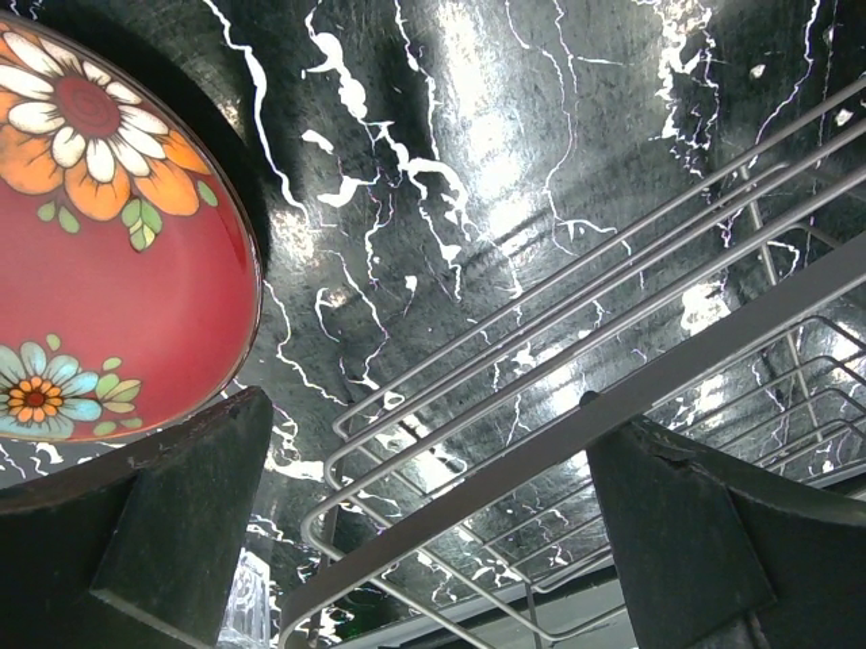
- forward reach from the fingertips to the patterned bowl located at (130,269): 0.059 meters
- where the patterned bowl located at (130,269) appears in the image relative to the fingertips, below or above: above
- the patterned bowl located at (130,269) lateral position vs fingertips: 0.111 meters to the left
